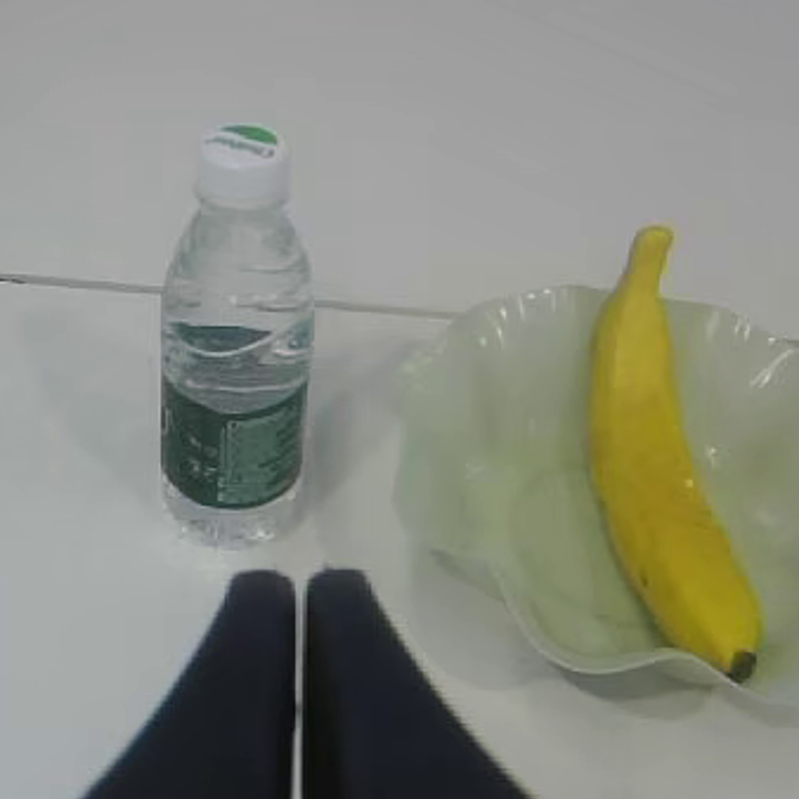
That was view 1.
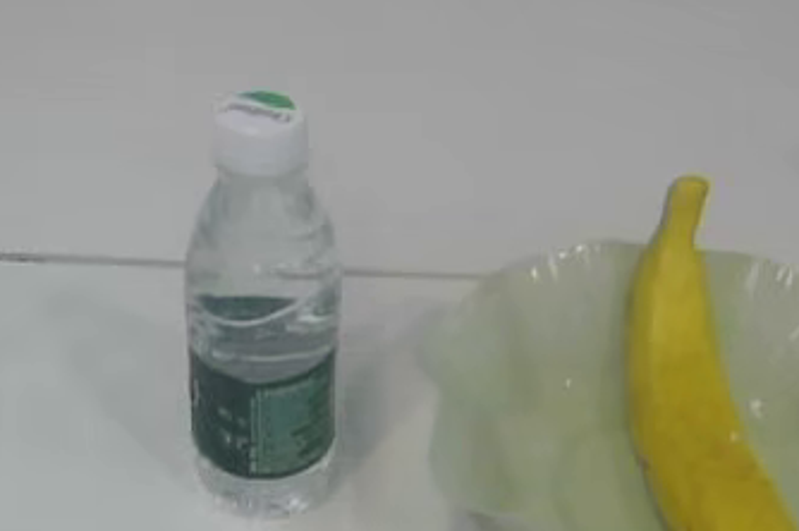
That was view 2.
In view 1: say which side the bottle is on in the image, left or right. left
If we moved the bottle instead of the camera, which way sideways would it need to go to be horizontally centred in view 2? right
